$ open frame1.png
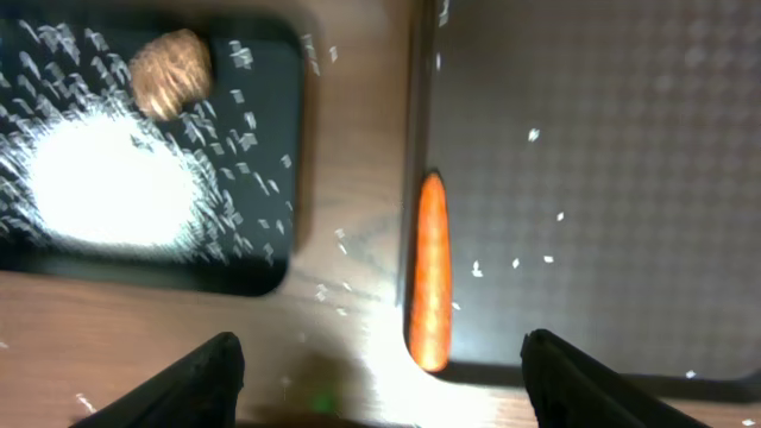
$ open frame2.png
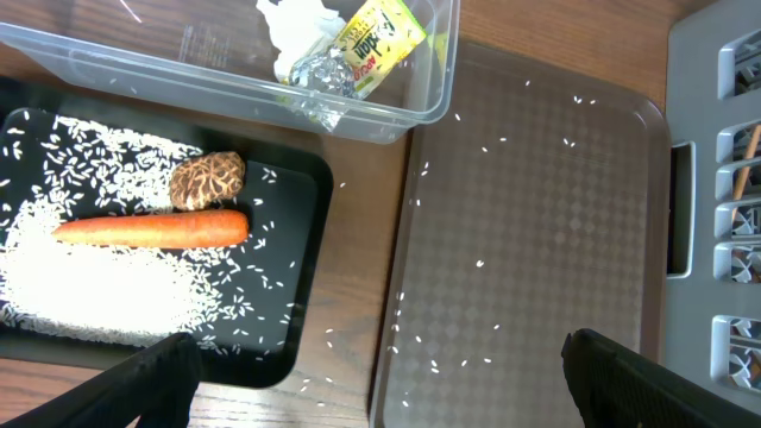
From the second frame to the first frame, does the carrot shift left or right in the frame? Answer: right
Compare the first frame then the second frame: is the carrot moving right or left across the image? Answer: left
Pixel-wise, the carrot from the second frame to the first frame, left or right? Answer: right
